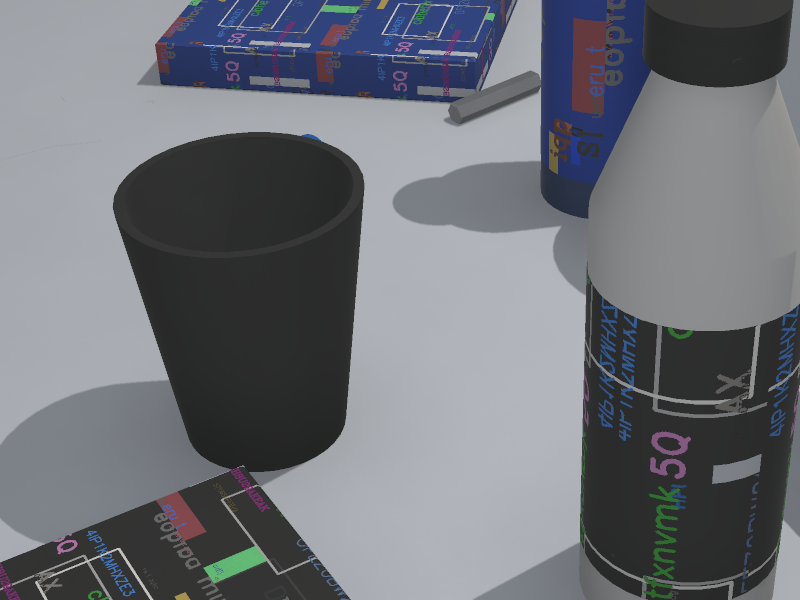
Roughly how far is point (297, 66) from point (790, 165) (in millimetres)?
357

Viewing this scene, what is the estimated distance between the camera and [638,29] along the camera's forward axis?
51.8cm

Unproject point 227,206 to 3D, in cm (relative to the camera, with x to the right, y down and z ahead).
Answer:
(-5.2, -2.8, 45.9)

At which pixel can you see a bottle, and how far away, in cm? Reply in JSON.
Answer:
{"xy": [694, 315], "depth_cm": 32.8}

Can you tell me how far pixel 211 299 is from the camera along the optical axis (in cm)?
40.5

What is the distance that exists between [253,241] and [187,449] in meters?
0.066

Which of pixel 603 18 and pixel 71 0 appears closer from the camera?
pixel 603 18

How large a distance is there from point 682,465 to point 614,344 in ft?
0.109

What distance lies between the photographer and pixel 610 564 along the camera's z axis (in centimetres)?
38.1

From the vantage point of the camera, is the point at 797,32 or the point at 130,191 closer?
the point at 130,191

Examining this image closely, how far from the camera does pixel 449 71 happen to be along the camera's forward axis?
0.634 metres

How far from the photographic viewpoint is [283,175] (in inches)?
17.88

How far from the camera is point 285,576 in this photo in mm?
374

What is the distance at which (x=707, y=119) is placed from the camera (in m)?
0.314

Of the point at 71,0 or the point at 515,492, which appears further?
the point at 71,0

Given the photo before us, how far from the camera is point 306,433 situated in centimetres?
44.5

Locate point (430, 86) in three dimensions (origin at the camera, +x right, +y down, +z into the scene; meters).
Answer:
(0.013, -0.090, 0.640)

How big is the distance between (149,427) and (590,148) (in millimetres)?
187
